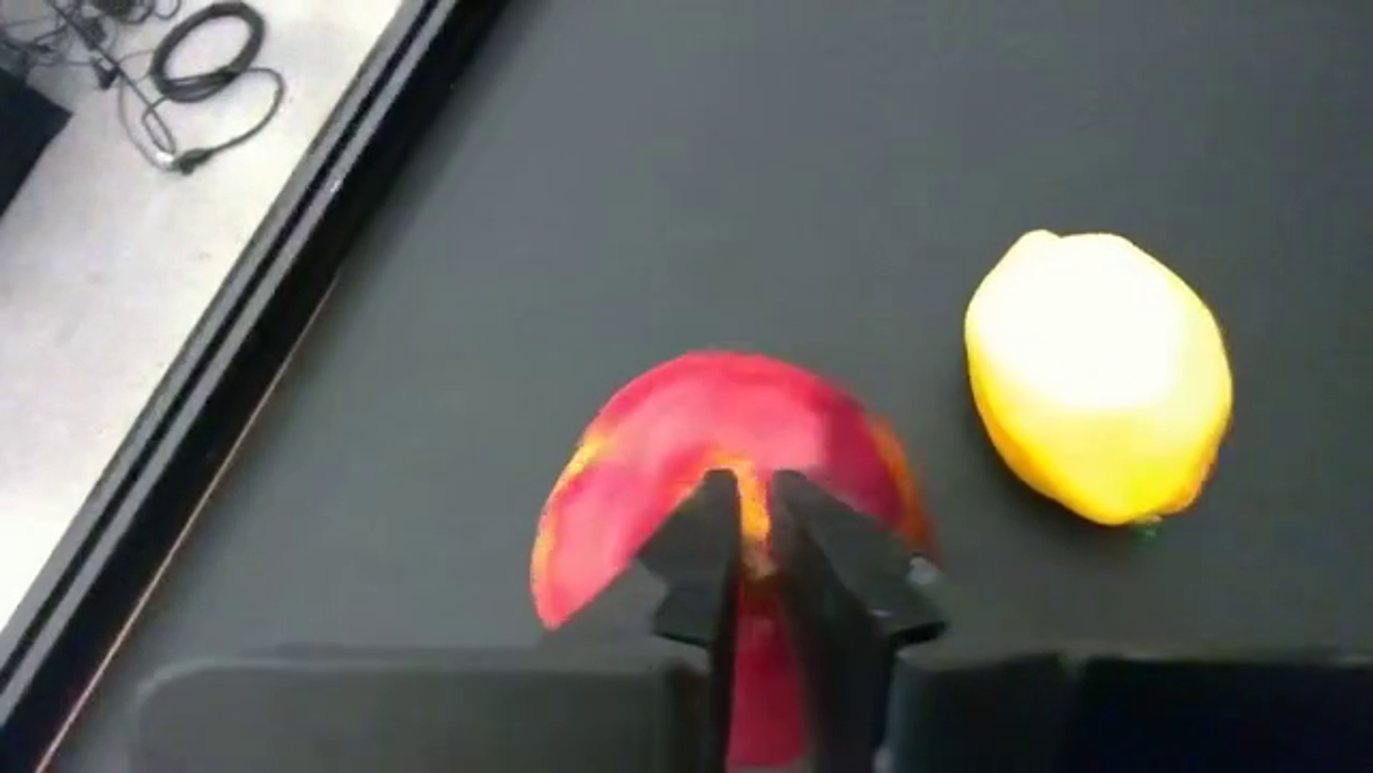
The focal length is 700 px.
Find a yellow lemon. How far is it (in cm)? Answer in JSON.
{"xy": [1099, 368], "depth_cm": 13.9}
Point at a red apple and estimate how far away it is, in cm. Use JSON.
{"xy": [726, 409], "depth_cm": 11.7}
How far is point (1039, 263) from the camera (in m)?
0.151
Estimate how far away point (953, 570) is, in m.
0.174
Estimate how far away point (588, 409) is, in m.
0.211
